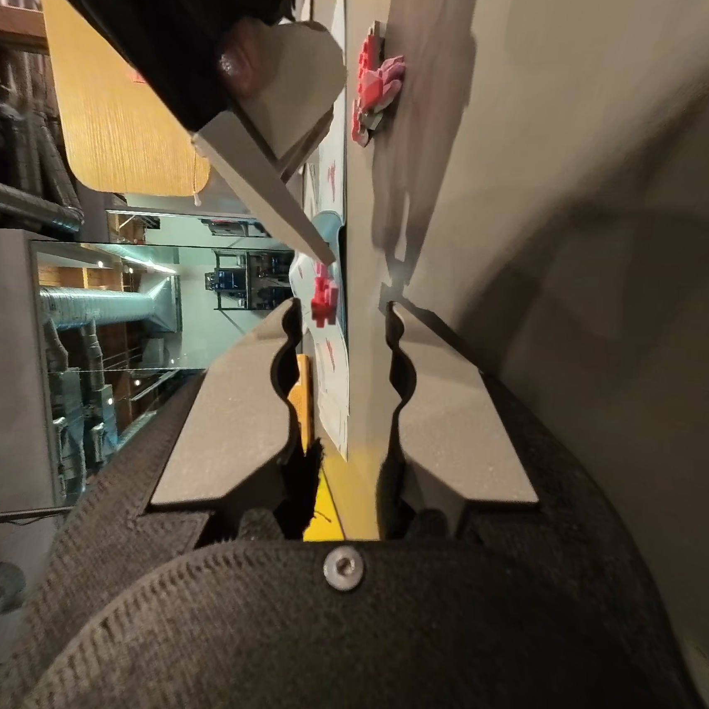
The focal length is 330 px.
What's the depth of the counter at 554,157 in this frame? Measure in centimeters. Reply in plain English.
The depth of the counter at 554,157 is 7.7 centimeters.
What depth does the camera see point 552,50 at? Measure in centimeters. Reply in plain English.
Measured from the camera, point 552,50 is 7.6 centimeters away.
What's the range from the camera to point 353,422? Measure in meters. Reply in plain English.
Point 353,422 has a depth from the camera of 0.258 meters.
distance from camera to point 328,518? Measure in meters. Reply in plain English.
The depth of point 328,518 is 0.310 meters.
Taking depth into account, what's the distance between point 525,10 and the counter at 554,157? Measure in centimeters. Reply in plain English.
The vector from point 525,10 to the counter at 554,157 has a length of 4.3 centimeters.
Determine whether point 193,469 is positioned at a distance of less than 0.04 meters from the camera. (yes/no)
No.
